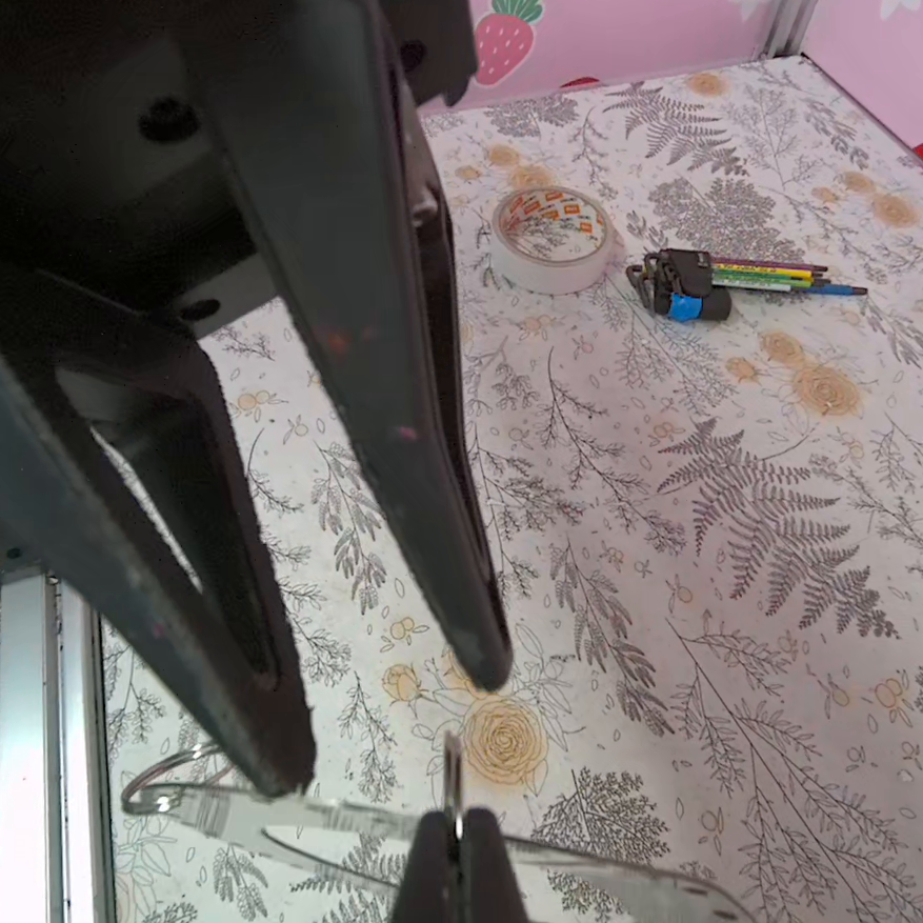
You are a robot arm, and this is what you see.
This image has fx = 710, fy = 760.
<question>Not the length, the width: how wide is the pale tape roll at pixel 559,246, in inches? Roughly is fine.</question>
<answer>Roughly 4 inches.</answer>
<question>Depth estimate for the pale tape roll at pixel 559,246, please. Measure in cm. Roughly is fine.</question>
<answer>Its depth is about 53 centimetres.</answer>
